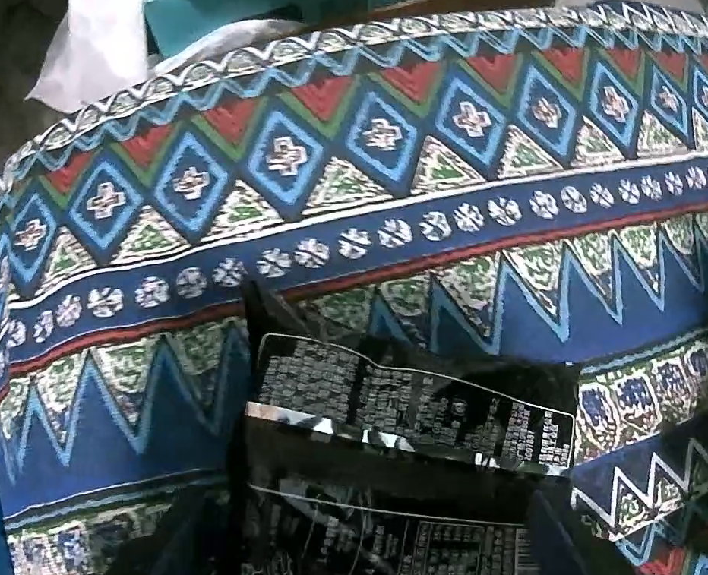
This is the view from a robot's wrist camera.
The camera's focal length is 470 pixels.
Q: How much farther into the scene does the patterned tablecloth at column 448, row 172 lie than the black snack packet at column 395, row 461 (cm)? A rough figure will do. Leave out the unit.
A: 7
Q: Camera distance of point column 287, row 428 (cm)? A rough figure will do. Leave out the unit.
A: 10
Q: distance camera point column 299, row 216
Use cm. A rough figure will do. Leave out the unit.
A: 16
